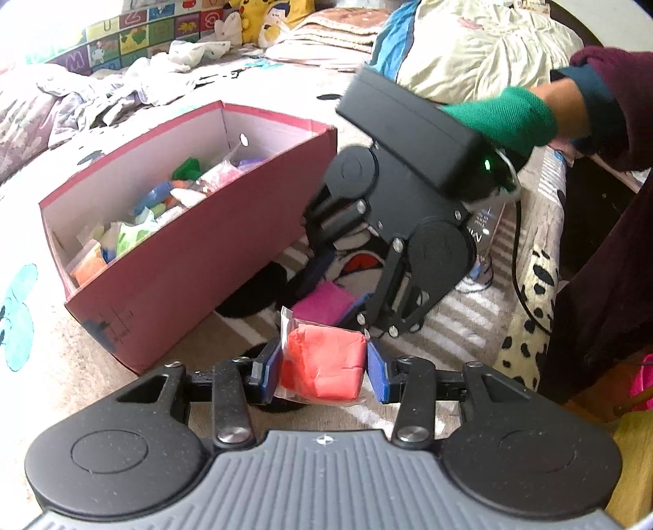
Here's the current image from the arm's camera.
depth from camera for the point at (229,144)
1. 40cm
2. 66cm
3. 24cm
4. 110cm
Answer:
1
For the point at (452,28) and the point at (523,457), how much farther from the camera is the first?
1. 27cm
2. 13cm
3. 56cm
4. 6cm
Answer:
3
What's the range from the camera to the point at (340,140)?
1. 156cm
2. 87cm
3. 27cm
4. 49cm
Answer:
4
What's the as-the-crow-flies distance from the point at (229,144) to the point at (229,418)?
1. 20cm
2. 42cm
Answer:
2
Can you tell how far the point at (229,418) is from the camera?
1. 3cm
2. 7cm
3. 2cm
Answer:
2
